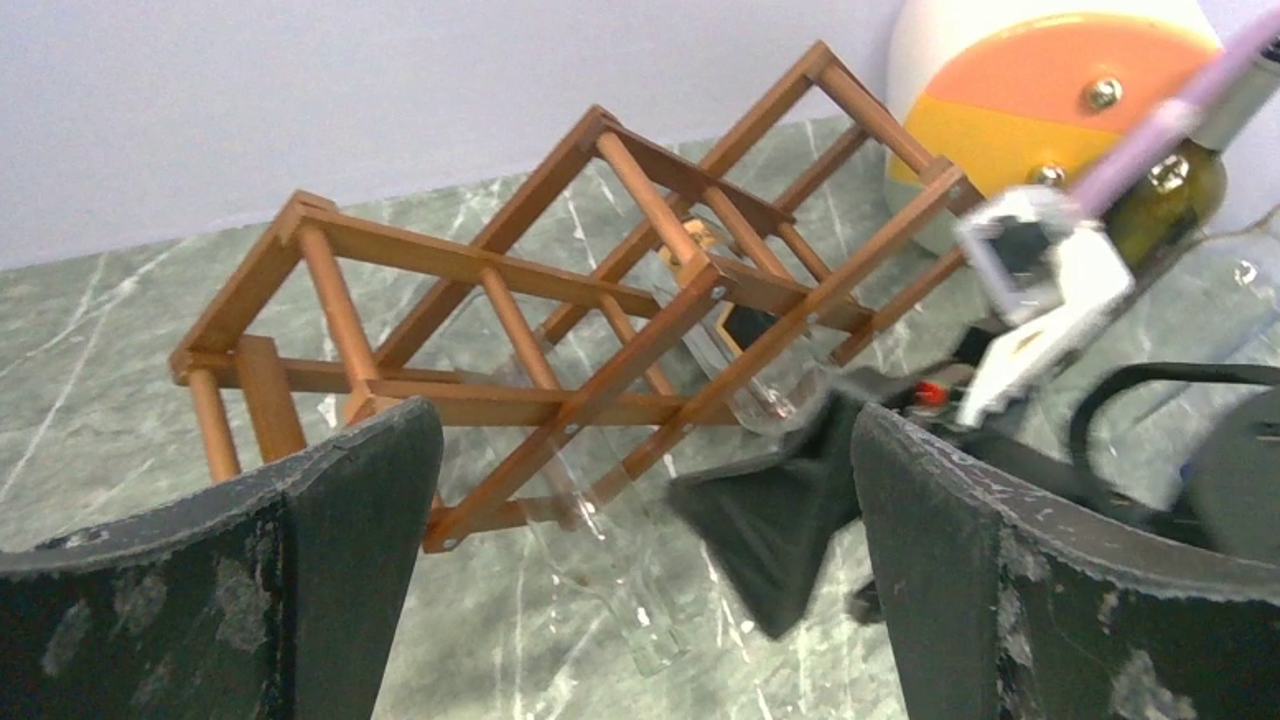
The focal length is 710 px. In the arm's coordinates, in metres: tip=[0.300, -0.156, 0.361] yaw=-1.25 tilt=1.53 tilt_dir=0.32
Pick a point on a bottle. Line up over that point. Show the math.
Bottle: at (1226, 290)
Where the gripper would land: (605, 705)
Offset right in the image ~ 0.356 m
Offset up in the image ~ 0.201 m
Image right, in the arm's axes = (cos(yaw), sin(yaw)) = (cos(-1.25), sin(-1.25)) = (0.315, -0.949)
Image up, in the arm's axes = (-sin(yaw), cos(yaw)) = (0.949, 0.315)
Move = offset right * image right + offset up * image up = 0.356 * (0.315, -0.949) + 0.201 * (0.949, 0.315) = (0.303, -0.275) m
New position = tip + move = (0.300, -0.156) + (0.303, -0.275) = (0.603, -0.431) m
Length of the move = sqrt(0.303**2 + (-0.275)**2) = 0.409 m
Lined up before the move (within 0.02 m)? 0.409 >= 0.02, so no
